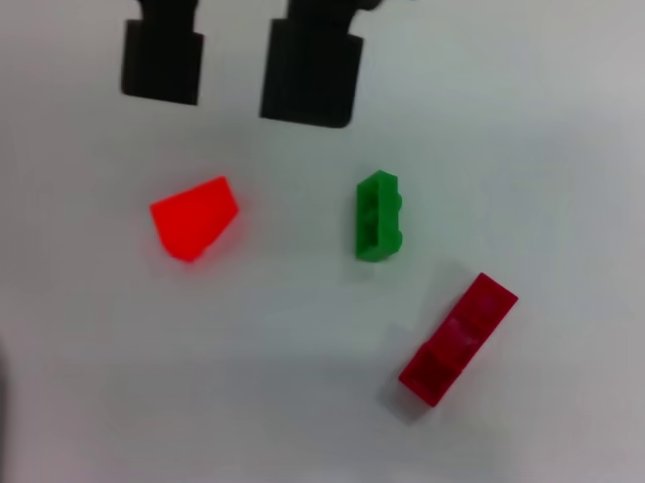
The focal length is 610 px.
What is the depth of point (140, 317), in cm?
23.3
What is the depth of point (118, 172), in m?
0.26
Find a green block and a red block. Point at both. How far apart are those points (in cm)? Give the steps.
Green block: pixel (379, 238), depth ≈ 21.9 cm
Red block: pixel (444, 356), depth ≈ 20.8 cm
Difference across the image ≈ 4.5 cm
Depth difference = 21.9 − 20.8 = 1.1 cm
Distance = √(difference across the image² + depth difference²) = √(4.5² + 1.1²) = 4.6 cm
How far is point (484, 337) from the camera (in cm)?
20.9
